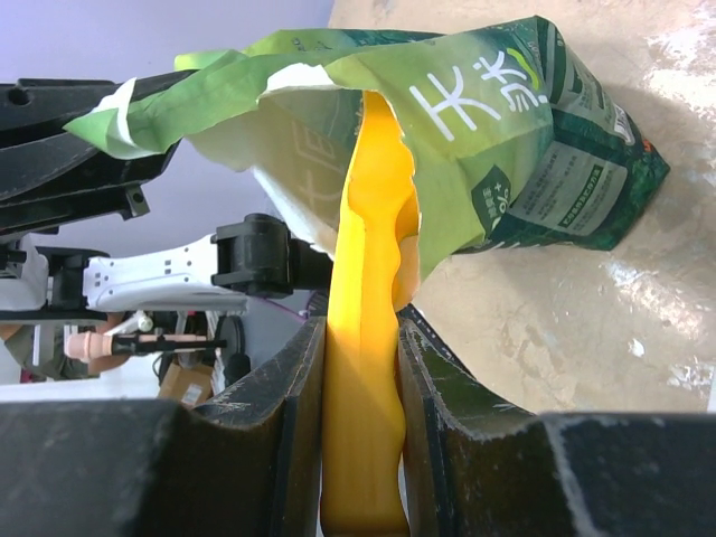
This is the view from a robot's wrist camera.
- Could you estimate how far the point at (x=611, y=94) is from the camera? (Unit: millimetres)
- 286 millimetres
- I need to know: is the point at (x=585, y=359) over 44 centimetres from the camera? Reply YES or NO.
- NO
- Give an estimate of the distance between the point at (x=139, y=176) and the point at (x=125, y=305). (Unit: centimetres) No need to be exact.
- 35 centimetres
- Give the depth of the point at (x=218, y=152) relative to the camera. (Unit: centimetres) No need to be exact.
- 18 centimetres
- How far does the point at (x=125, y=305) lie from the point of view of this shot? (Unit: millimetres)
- 540 millimetres
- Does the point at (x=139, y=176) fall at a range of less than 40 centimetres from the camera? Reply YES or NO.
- YES
